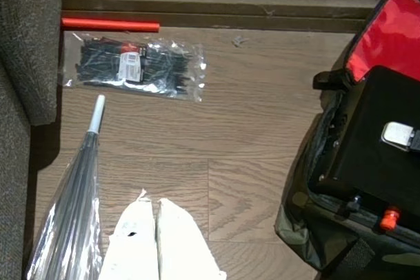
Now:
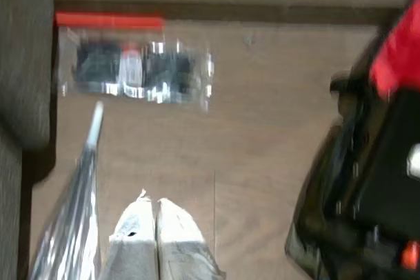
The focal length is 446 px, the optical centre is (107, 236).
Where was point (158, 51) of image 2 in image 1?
[155, 52]
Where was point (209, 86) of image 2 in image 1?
[202, 84]
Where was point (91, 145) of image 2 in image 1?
[93, 133]
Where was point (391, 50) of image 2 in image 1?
[365, 45]
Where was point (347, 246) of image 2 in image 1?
[331, 217]
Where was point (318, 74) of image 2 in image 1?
[301, 72]
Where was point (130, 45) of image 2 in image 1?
[129, 47]
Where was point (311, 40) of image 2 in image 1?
[294, 43]
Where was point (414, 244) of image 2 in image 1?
[392, 213]
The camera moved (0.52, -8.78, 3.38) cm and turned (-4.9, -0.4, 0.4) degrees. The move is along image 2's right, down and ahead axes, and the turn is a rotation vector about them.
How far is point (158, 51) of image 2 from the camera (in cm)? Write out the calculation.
Same point in image 1: (155, 52)
Lens distortion: small
Corrected for the turn = (155, 52) rotated by (4.9, 0.4, -0.4) degrees = (159, 5)
Shift in y = 5 − 51 = -46 px
Pixels from centre = 5 − 236 = -231 px
Depth = (focal length × move down − pixels from centre × move ahead) / shift = (446 × (-8.78) − (-231) × 3.38) / (-46) = (-3915.88 − (-780.78)) / (-46) = -3135.1 / (-46) = 68.2 cm
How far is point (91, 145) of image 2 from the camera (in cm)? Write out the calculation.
Same point in image 1: (93, 133)
Lens distortion: small
Corrected for the turn = (93, 133) rotated by (4.9, 0.4, -0.4) degrees = (95, 92)
Shift in y = 92 − 145 = -53 px
Pixels from centre = 92 − 236 = -144 px
Depth = (focal length × move down − pixels from centre × move ahead) / shift = (446 × (-8.78) − (-144) × 3.38) / (-53) = (-3915.88 − (-486.72)) / (-53) = -3429.16 / (-53) = 64.7 cm
